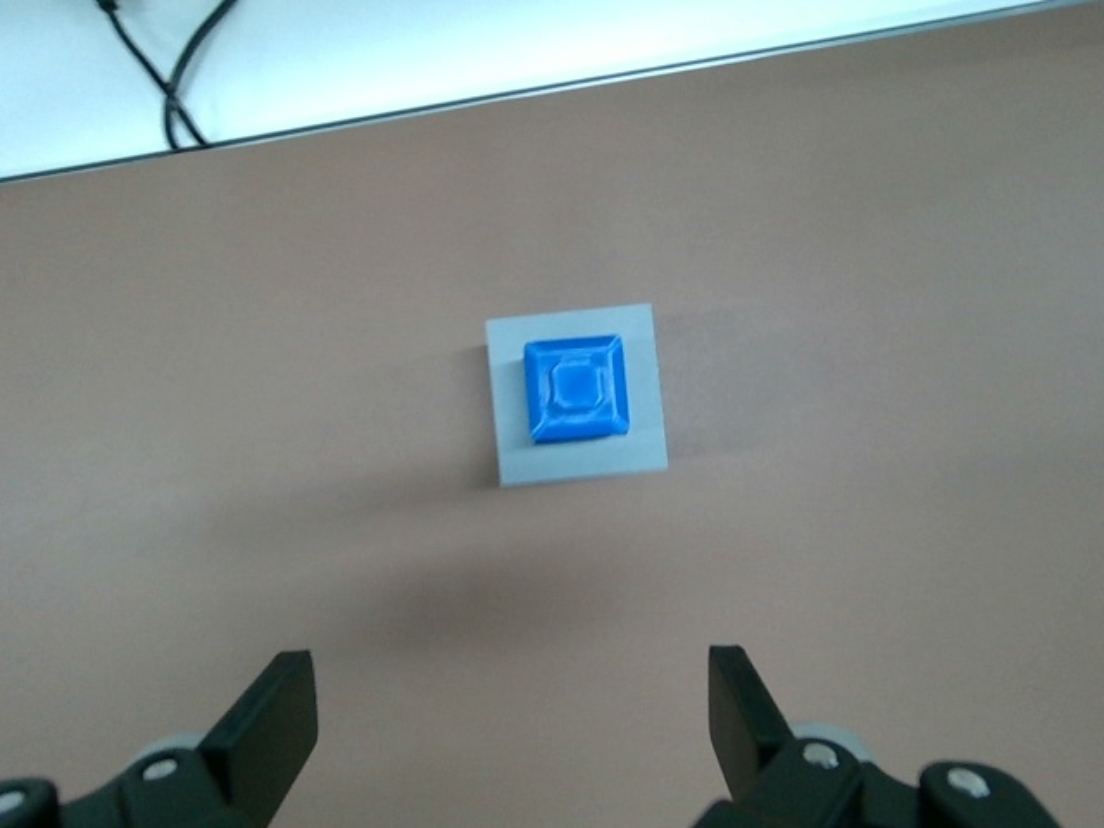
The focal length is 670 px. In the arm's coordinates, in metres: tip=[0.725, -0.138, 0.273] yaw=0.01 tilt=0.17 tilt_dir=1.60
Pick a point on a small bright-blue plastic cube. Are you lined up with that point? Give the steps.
Small bright-blue plastic cube: pixel (577, 392)
Where the gripper would land: (549, 515)
Gap right in the picture ≈ 0.017 m
Gap up in the picture ≈ 0.068 m
Picture right, in the arm's axes = (cos(yaw), sin(yaw)) = (cos(0.01), sin(0.01)) = (1.000, 0.010)
Picture up, in the arm's axes = (-sin(yaw), cos(yaw)) = (-0.010, 1.000)
Move = gap right × picture right + gap up × picture up = 0.017 × (1.000, 0.010) + 0.068 × (-0.010, 1.000) = (0.016, 0.068) m
Target = tip + move = (0.725, -0.138) + (0.016, 0.068) = (0.741, -0.070) m
Length of the move = √(0.016² + 0.068²) = 0.070 m
Lined up (within 0.02 m)? 0.070 ≥ 0.02, so no
